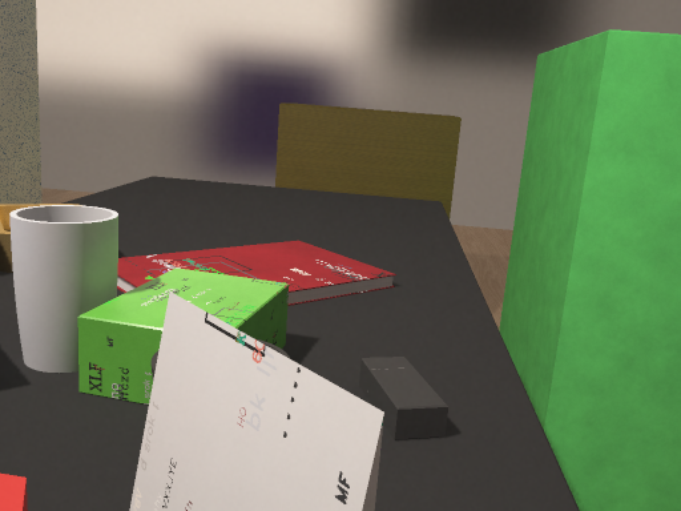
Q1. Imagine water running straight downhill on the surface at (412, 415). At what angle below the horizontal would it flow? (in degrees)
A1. 89 deg

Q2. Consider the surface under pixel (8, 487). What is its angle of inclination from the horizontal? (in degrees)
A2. 0 deg

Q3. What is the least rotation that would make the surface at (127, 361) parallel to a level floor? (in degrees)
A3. 90 deg

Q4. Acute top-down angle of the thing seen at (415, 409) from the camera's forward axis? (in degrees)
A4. 16 deg

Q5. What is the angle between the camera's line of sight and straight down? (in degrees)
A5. 77 deg

